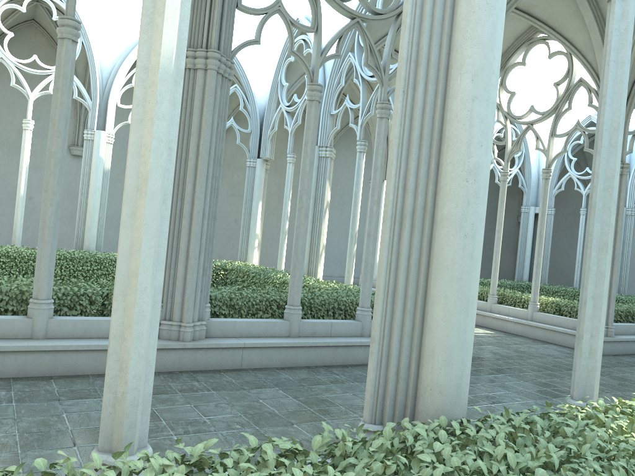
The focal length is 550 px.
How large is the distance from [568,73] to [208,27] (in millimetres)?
9658

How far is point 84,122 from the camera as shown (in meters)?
18.0

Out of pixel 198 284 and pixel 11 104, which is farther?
pixel 11 104

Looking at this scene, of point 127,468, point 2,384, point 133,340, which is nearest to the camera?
point 127,468

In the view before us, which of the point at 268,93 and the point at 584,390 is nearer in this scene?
the point at 584,390

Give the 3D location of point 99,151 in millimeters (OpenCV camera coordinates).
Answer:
(-5637, -2237, 14222)

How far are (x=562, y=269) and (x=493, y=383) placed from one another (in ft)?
69.5

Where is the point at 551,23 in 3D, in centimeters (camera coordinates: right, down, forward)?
(521, -477, 1223)

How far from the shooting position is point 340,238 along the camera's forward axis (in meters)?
23.5

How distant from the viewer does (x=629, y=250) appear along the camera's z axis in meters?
19.9

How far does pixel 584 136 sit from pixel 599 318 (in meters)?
9.92

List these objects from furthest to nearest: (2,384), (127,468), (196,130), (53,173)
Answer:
(196,130)
(53,173)
(2,384)
(127,468)

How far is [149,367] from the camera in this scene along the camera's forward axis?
2433mm

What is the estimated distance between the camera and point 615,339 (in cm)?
1154

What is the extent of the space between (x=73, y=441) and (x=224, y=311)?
3.56 m

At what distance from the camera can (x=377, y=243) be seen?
744 inches

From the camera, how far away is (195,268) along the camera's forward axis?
6.98 metres

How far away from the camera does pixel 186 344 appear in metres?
6.84

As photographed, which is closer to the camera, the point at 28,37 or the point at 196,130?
the point at 196,130

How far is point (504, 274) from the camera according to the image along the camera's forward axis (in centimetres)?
2878

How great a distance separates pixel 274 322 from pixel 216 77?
3425mm

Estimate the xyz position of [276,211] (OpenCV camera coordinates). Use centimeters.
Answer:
(-164, -105, 2187)

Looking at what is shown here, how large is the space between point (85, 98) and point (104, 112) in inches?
22.4
